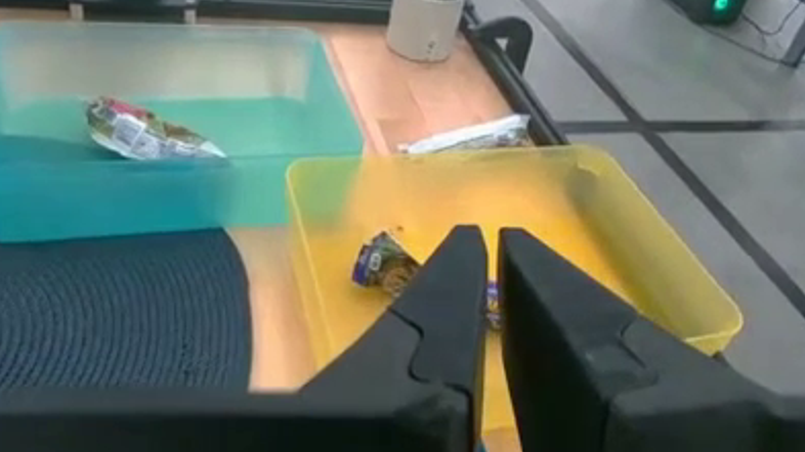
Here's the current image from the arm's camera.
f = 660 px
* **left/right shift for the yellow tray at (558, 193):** Right: 10 cm.
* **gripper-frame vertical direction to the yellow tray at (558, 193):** Down.
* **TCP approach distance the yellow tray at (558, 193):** 40 cm.
